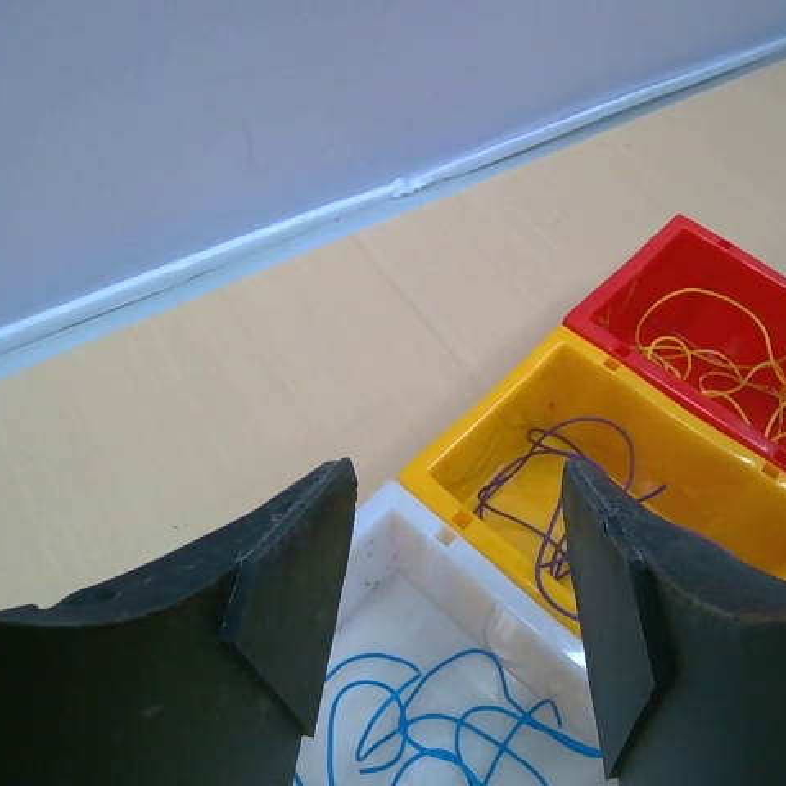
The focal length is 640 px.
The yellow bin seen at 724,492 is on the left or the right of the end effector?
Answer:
right
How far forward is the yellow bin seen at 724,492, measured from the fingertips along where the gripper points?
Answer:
79 millimetres
